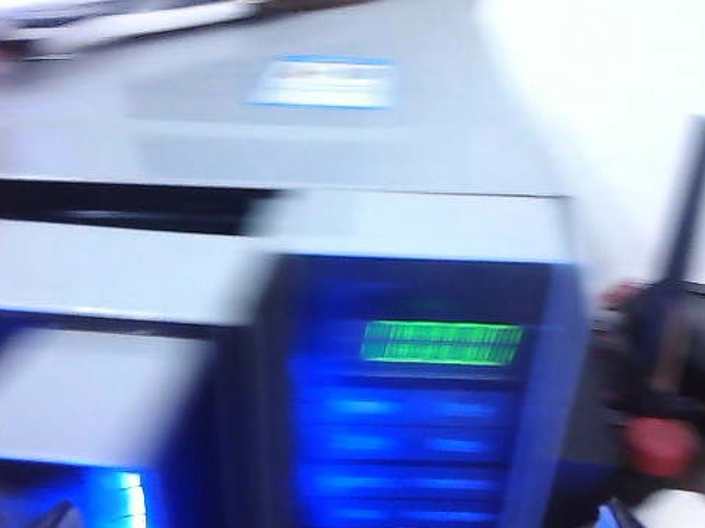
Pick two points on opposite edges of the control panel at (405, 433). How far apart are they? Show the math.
Physical size ~ 7.0 cm
Opposite edges: (294, 430), (529, 438)
Size in pixels = sqrt((529 - 294)**2 + (438 - 430)**2) = 235 px
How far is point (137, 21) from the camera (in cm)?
31.1
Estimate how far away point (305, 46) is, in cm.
32.4
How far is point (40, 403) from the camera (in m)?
0.13
